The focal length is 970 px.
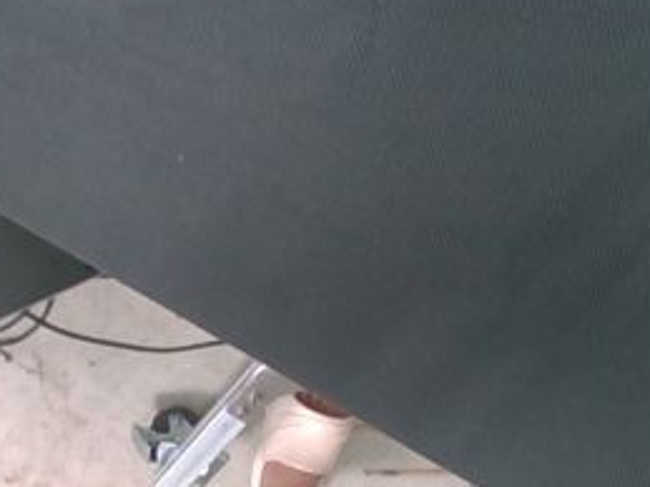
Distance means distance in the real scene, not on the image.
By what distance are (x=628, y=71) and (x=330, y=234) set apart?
7.1 cm

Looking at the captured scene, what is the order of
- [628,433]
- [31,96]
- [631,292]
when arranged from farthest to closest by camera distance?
[628,433] > [631,292] > [31,96]

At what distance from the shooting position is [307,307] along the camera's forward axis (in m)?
0.245

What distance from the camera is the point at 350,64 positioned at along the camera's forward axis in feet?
0.708

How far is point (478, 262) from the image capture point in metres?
0.239

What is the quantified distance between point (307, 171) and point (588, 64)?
0.062 m

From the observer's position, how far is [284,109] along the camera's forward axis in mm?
221

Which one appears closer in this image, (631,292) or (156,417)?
(631,292)

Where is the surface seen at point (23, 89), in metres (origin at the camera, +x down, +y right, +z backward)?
(-0.035, -0.068, -0.218)

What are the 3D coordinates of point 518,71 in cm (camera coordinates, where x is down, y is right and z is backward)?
(-3.5, 3.9, -21.6)

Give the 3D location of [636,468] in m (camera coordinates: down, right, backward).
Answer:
(0.060, 0.083, -0.268)

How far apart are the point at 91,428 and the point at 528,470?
51.71 inches

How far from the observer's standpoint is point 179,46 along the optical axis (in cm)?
21.4

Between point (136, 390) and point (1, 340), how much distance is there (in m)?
0.220

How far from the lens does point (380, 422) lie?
0.264 metres

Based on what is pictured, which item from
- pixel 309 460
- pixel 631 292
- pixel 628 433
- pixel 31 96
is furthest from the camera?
pixel 309 460

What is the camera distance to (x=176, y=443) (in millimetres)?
1384

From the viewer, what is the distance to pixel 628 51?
0.214m

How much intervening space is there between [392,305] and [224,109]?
0.064 m

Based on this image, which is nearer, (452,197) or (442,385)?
(452,197)

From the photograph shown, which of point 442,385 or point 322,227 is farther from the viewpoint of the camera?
point 442,385

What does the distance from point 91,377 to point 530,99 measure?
130.3 cm

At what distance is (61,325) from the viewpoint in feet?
4.573
